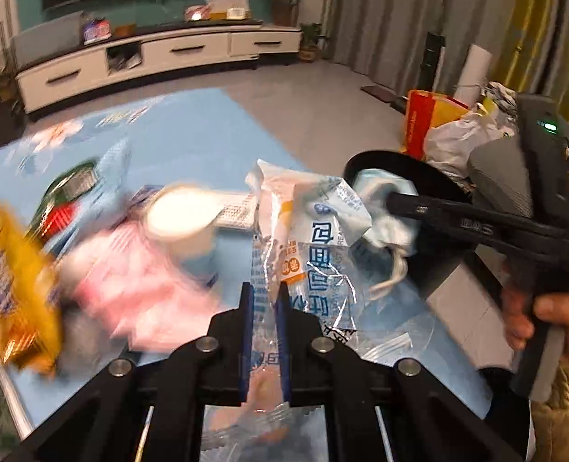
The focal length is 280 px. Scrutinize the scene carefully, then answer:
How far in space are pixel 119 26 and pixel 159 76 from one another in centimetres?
47.8

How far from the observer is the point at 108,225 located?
0.594 feet

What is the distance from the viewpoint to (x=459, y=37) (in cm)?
128.0

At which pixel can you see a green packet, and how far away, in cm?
[69, 188], 22.7 cm

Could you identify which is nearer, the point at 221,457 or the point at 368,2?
the point at 221,457

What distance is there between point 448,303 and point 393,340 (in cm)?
67.7

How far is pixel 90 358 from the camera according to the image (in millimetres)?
149

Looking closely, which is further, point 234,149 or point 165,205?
point 234,149

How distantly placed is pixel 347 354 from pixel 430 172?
43.6 cm

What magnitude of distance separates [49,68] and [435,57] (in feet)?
7.756

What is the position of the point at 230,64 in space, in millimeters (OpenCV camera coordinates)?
(-379, -1217, 1766)

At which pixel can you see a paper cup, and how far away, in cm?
[183,220], 18.1 cm

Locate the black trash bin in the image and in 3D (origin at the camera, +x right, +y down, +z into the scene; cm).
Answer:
[420, 170], at (23.3, -10.0, 42.8)

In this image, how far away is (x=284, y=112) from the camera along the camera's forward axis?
1404 mm

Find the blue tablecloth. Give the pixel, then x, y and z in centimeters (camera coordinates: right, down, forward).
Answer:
(192, 138), at (-13.7, -14.0, 39.2)

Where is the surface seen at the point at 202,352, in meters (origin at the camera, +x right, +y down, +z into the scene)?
(-0.022, 0.034, 0.070)

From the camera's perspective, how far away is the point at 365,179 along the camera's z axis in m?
0.212

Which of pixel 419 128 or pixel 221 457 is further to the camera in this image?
pixel 419 128

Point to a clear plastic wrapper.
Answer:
(311,238)

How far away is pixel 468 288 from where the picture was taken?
0.798 m

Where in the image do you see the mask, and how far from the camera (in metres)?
(384, 188), 0.198 metres

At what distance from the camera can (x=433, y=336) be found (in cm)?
23.4

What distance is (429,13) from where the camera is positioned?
4.498 feet
